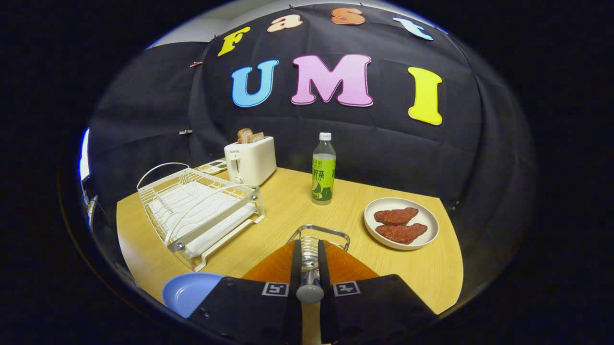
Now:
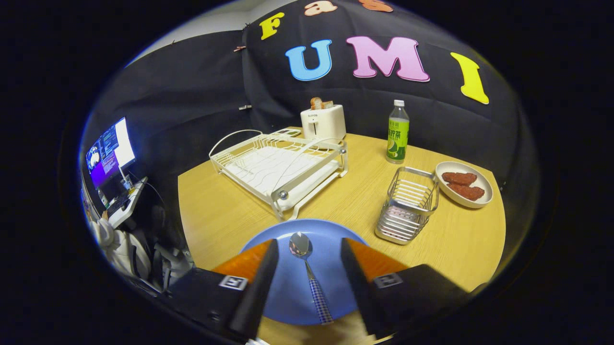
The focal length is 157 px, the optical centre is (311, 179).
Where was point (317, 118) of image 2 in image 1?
[239, 154]
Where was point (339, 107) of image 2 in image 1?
[269, 140]
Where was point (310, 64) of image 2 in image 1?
[251, 89]
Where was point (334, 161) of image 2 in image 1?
[250, 205]
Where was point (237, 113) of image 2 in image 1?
[178, 137]
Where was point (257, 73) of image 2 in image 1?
[204, 95]
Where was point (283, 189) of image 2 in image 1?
[180, 241]
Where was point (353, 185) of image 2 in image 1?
[267, 233]
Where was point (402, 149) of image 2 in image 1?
[327, 190]
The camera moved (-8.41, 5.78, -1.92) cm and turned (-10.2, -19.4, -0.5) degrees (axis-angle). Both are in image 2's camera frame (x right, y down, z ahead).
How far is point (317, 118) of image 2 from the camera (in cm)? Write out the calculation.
Same point in image 1: (239, 154)
Lens distortion: too large to triangulate
Depth ~ 47.4 cm
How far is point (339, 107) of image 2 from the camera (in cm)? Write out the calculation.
Same point in image 1: (269, 140)
Lens distortion: too large to triangulate
Depth ~ 52.7 cm
